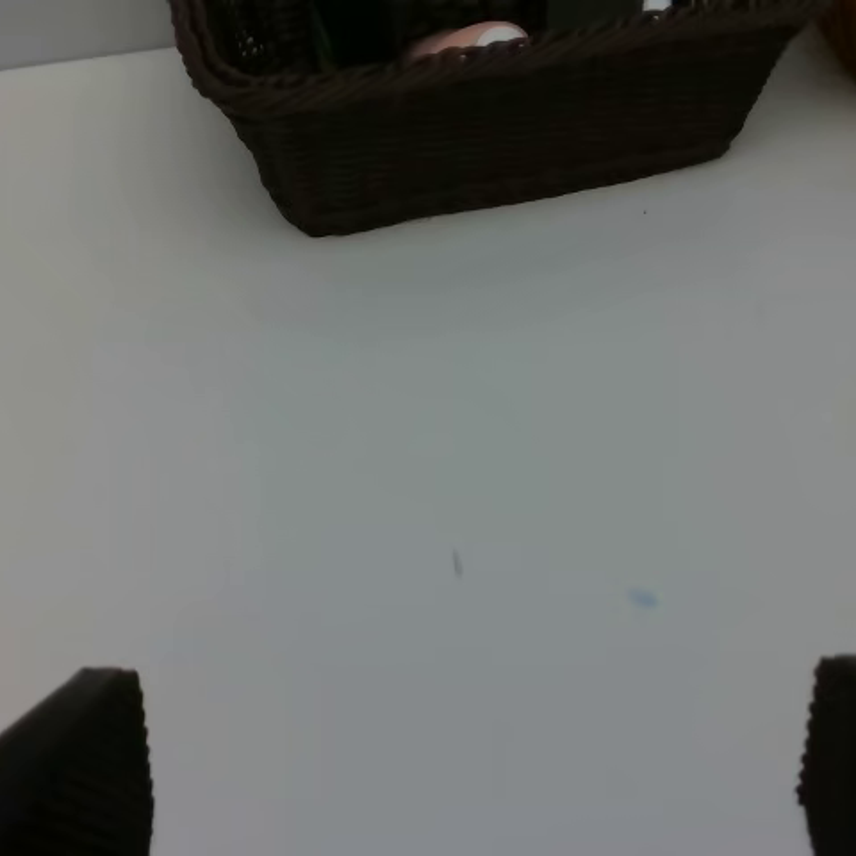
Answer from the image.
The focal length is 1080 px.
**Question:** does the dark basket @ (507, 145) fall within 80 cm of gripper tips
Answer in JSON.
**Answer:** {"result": true}

